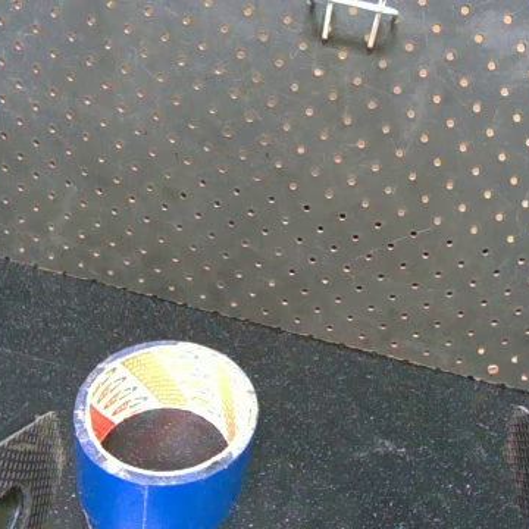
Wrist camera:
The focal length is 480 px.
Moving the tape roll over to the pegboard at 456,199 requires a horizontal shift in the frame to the right.
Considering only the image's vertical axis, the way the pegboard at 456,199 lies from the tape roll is up.
